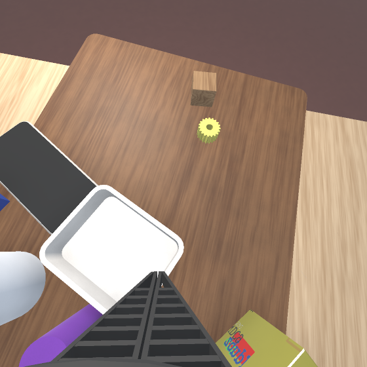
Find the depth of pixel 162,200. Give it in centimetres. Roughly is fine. Approximately 26 cm
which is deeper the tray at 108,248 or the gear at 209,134 The gear
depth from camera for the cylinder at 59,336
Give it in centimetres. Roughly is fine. Approximately 13 cm
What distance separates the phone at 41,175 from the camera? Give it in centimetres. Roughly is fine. Approximately 25 cm
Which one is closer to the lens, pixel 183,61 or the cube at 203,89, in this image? The cube at 203,89
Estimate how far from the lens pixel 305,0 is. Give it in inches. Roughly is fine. Approximately 73 in
